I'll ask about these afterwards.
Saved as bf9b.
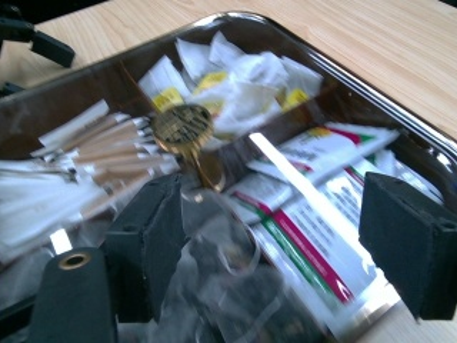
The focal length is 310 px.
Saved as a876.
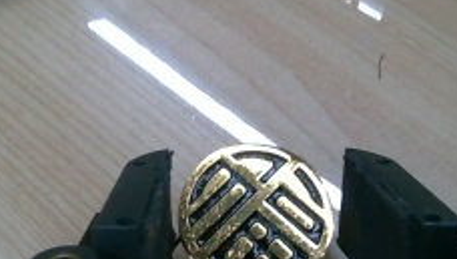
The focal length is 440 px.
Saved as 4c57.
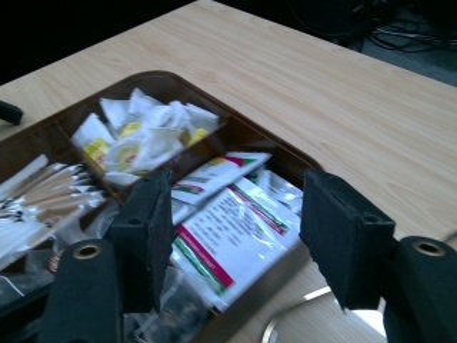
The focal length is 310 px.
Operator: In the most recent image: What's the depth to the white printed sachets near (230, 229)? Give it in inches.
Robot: ~8.5 inches
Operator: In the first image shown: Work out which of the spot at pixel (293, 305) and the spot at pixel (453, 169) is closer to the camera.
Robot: the spot at pixel (293, 305)
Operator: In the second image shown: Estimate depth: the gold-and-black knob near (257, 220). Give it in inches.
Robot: ~3.5 inches
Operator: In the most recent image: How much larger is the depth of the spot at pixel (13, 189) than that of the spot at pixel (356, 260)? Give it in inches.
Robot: ~7.8 inches
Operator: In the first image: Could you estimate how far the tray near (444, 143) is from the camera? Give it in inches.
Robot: ~6.6 inches
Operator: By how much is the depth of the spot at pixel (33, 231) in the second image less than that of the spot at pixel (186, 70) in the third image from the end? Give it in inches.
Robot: 6.1 inches
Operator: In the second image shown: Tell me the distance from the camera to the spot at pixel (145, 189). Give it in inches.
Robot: ~3.1 inches
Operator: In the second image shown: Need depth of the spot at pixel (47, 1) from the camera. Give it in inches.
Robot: ~6.2 inches
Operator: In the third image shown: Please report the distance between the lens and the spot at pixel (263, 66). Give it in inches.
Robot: ~17.5 inches
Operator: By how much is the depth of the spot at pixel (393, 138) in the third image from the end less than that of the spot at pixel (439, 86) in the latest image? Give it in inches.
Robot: 7.9 inches
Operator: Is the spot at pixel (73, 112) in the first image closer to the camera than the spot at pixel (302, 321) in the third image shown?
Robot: no
